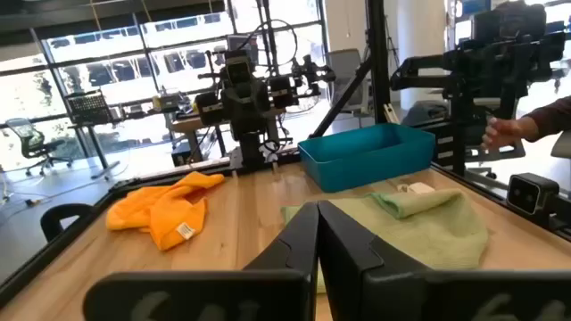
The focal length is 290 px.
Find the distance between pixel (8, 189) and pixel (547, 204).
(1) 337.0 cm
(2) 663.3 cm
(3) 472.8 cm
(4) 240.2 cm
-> 3
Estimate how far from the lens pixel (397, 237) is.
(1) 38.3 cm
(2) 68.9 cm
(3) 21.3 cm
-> 1
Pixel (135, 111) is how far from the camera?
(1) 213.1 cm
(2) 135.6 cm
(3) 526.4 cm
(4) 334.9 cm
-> 4
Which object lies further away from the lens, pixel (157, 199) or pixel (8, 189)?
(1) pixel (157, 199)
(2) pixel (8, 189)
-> 2
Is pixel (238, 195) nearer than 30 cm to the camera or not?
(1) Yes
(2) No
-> 2
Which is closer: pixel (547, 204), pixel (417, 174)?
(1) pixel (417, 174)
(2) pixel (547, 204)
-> 2
